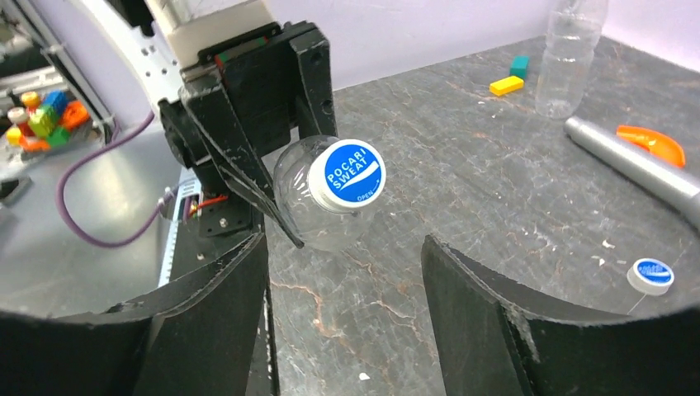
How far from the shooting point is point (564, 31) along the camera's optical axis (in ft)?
1.48

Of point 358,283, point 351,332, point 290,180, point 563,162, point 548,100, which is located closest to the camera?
point 290,180

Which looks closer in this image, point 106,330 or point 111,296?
point 106,330

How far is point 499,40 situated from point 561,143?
1.463 ft

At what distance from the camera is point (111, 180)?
607 millimetres

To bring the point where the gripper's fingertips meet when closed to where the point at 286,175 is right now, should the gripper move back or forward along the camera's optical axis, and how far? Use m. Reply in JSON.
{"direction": "forward", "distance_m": 0.049}

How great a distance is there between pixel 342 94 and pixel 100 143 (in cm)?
49.3

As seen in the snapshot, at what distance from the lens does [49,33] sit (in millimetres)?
599

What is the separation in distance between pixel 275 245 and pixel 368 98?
358 millimetres

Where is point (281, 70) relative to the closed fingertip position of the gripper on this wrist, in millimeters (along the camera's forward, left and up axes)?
(63, 39, 94)

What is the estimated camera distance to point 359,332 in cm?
33.8

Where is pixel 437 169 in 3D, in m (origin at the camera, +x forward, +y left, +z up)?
(0.490, -0.123, 0.041)

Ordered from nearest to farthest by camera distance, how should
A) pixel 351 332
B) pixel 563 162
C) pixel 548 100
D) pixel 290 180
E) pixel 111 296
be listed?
pixel 290 180 → pixel 351 332 → pixel 111 296 → pixel 563 162 → pixel 548 100

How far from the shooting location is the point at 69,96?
0.75 meters

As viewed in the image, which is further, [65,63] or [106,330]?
[65,63]

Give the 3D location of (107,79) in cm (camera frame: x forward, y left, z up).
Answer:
(67.6, 46.0, 22.9)

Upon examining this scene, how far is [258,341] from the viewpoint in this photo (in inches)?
13.76

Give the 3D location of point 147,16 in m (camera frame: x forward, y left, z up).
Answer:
(0.269, 0.153, 0.139)

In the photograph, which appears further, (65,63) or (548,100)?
(65,63)

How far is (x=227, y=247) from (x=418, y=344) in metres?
0.26

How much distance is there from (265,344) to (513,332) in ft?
1.06

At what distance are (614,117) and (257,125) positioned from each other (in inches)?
20.61

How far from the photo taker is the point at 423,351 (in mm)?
316

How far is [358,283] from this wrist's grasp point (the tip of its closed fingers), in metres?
0.24

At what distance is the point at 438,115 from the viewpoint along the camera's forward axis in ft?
1.93

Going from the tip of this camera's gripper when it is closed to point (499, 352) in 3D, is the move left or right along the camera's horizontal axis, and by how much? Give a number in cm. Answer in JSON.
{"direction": "right", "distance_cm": 3.3}

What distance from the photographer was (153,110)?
0.42 m
